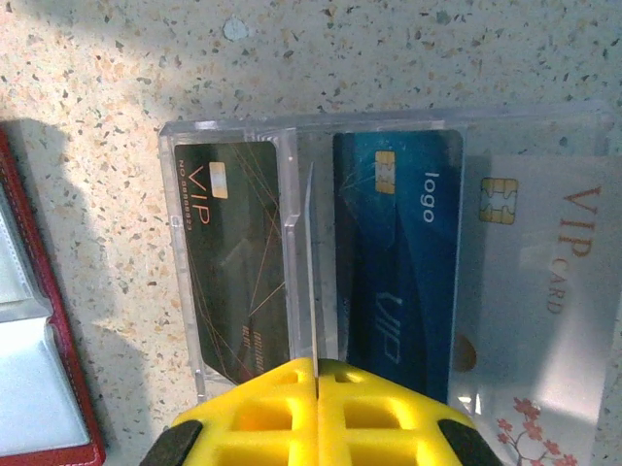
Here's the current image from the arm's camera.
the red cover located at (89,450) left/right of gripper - left
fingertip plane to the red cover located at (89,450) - 3.9 centimetres
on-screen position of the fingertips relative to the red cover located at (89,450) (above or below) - above
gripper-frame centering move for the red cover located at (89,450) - left: 10.1 centimetres, then down: 8.7 centimetres
